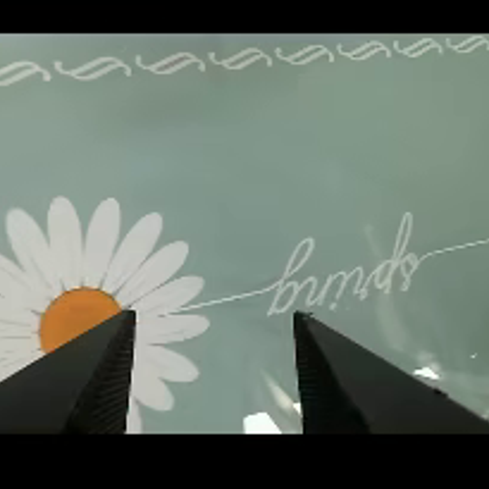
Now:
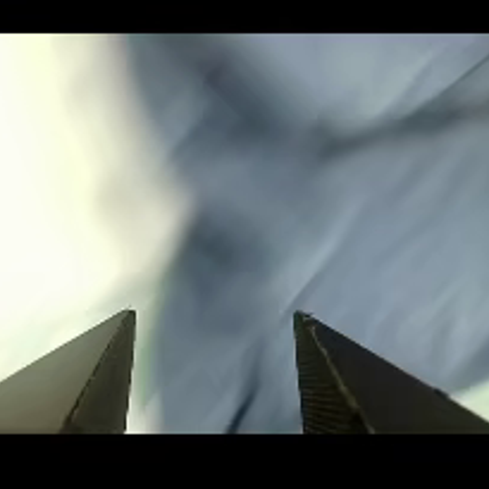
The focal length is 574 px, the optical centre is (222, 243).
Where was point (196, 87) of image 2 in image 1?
out of view
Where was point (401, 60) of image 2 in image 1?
out of view
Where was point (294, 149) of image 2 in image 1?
out of view
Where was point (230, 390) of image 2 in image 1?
[194, 222]
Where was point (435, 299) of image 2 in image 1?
[466, 182]
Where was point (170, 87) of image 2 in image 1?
out of view
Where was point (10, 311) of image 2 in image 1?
out of view
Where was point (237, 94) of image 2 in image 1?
out of view
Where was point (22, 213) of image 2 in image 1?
out of view
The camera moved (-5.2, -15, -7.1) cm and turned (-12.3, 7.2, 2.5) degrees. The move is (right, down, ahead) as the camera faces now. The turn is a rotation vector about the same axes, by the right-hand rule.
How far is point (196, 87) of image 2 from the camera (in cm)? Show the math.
Same point in image 1: out of view, so can't triangulate
Depth ≈ 26.2 cm
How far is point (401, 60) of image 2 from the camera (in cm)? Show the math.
Same point in image 1: out of view, so can't triangulate
Depth ≈ 32.3 cm
